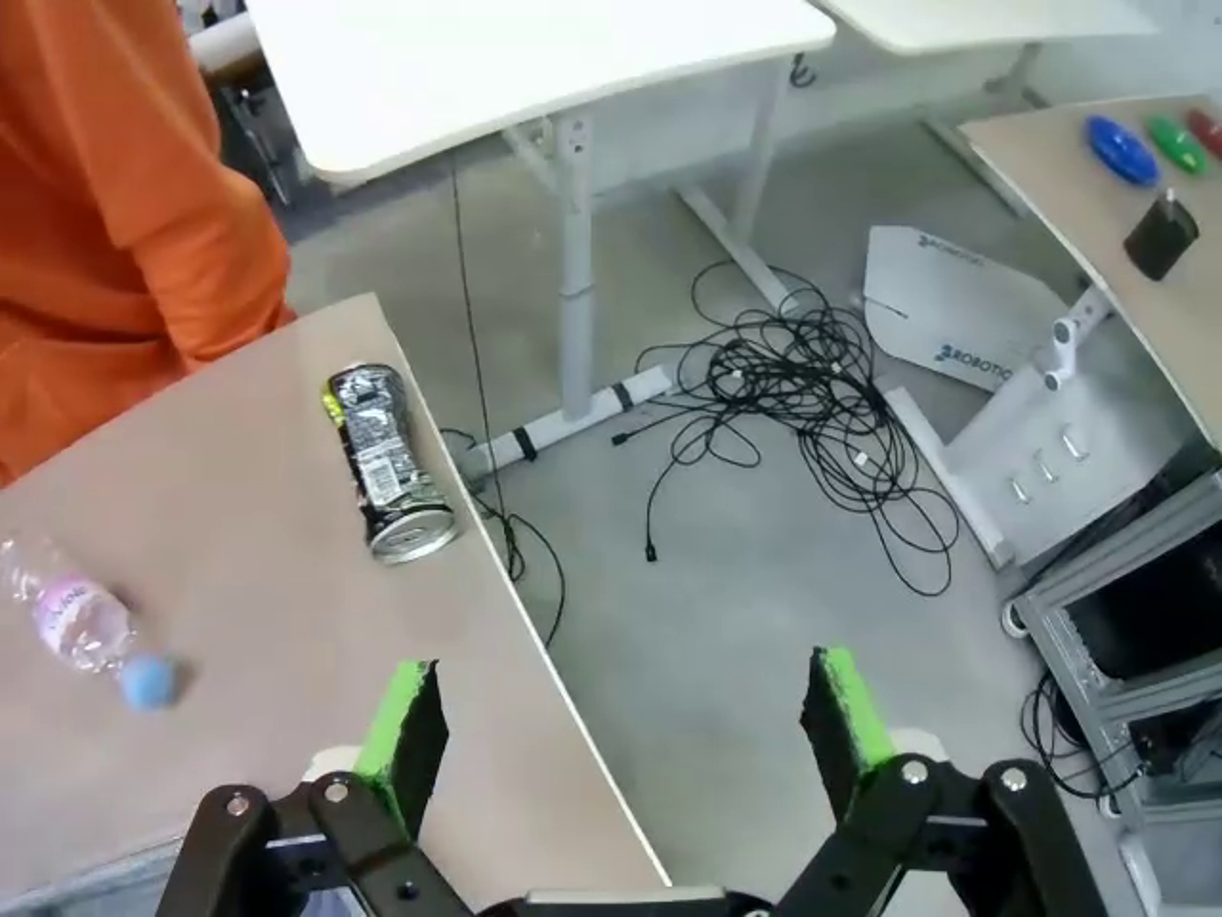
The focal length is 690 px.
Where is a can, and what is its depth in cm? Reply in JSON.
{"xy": [409, 516], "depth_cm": 35.5}
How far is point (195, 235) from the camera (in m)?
0.38
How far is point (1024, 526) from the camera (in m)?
1.24
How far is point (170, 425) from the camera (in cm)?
42.0
